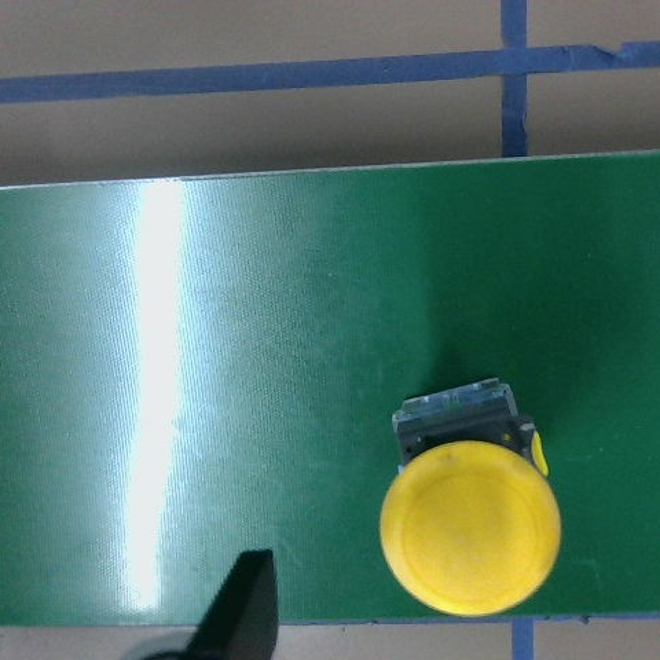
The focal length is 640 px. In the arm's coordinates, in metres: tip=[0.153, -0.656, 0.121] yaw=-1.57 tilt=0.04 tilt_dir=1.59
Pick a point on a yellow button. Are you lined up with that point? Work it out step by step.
Yellow button: pixel (472, 523)
Where the gripper would land: (465, 560)
Offset right in the picture: about 0.002 m
Offset up in the picture: about 0.014 m
Picture right, in the arm's axes = (cos(yaw), sin(yaw)) = (cos(-1.57), sin(-1.57)) = (0.001, -1.000)
Picture up, in the arm's axes = (-sin(yaw), cos(yaw)) = (1.000, 0.001)
Move = offset right * picture right + offset up * picture up = 0.002 * (0.001, -1.000) + 0.014 * (1.000, 0.001) = (0.014, -0.002) m
New position = tip + move = (0.153, -0.656) + (0.014, -0.002) = (0.167, -0.658) m
Distance to move = sqrt(0.014^2 + (-0.002)^2) = 0.014 m
Lined up (within 0.02 m)? 0.014 < 0.02, so yes
